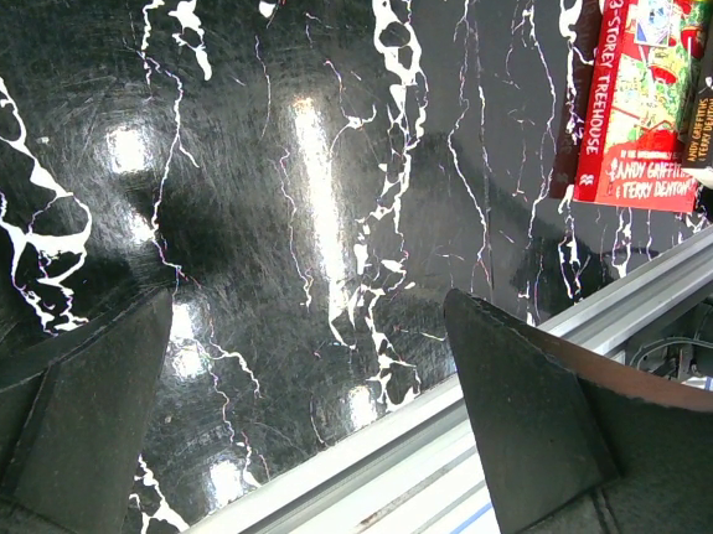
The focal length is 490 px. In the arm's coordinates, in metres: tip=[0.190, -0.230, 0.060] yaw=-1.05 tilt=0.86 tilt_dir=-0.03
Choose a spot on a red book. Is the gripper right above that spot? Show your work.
Red book: at (656, 14)
Going straight down, the gripper lands at: (244, 271)
Offset right in the image ≈ 0.254 m
Offset up in the image ≈ 0.134 m
Image right, in the arm's axes = (cos(yaw), sin(yaw)) = (cos(-1.05), sin(-1.05)) = (0.498, -0.867)
Image up, in the arm's axes = (-sin(yaw), cos(yaw)) = (0.867, 0.498)
Move = offset right · image right + offset up · image up = 0.254 · (0.498, -0.867) + 0.134 · (0.867, 0.498) = (0.243, -0.153) m
Goal = tip + move = (0.190, -0.230) + (0.243, -0.153) = (0.433, -0.383) m
Distance to move = √(0.243² + (-0.153)²) = 0.287 m
Lined up (within 0.02 m)? 0.287 ≥ 0.02, so no
